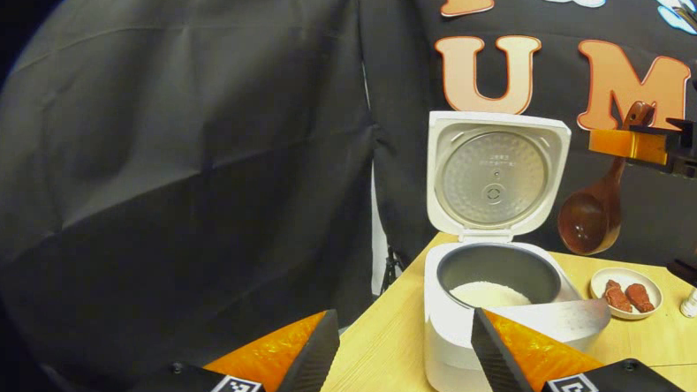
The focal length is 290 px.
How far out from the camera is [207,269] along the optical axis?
605 mm

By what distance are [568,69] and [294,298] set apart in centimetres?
113.5

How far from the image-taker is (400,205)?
1102 millimetres

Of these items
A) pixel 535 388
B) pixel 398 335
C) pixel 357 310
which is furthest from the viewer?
pixel 357 310

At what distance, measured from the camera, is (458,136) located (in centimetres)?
40.1

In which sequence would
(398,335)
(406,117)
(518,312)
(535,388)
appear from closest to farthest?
(535,388) < (518,312) < (398,335) < (406,117)

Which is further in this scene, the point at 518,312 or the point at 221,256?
the point at 221,256

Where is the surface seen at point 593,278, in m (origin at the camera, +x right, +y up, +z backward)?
(0.546, -0.217, -0.436)

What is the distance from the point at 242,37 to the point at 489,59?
27.54 inches

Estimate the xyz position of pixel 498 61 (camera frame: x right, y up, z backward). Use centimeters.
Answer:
(42.2, 46.4, -66.0)

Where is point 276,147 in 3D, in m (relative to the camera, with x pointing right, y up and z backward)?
(-0.198, 0.148, -0.735)

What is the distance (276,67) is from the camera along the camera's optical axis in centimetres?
67.8

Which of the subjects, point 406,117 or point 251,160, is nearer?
point 251,160

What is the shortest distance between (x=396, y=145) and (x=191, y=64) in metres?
0.765

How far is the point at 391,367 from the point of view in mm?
377

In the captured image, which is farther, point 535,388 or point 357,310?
point 357,310

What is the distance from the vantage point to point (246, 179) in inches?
26.56

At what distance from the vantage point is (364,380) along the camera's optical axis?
1.170ft

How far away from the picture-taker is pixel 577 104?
20.89 inches

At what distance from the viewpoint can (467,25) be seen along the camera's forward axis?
679 mm

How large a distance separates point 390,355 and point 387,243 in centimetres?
81.0

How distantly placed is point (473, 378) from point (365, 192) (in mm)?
881

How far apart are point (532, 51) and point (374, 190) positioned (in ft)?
2.715
